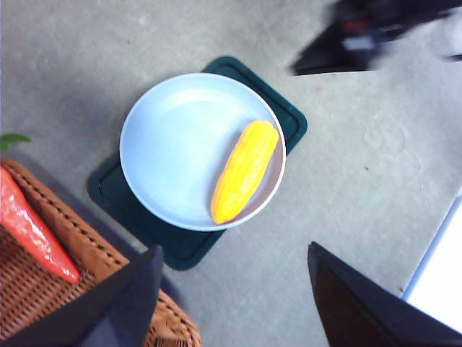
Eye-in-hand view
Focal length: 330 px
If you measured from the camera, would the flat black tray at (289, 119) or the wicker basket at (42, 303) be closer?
the wicker basket
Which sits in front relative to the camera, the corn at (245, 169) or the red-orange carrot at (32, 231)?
the red-orange carrot
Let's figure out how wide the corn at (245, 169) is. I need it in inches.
2 inches
